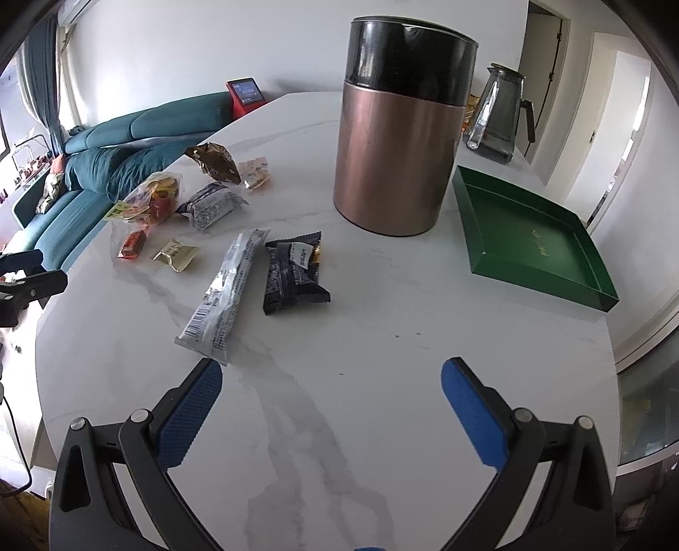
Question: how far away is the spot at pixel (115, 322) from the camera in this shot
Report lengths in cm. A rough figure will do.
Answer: 22 centimetres.

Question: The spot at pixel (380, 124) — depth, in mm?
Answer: 209 millimetres from the camera.

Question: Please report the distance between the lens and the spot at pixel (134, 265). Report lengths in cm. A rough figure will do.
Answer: 26 centimetres, roughly.

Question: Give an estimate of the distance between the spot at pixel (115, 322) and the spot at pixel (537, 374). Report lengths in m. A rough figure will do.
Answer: Somewhere around 0.46 metres.

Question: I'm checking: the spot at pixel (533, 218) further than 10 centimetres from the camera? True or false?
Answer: True.

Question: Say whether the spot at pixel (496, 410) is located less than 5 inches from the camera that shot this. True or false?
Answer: True.

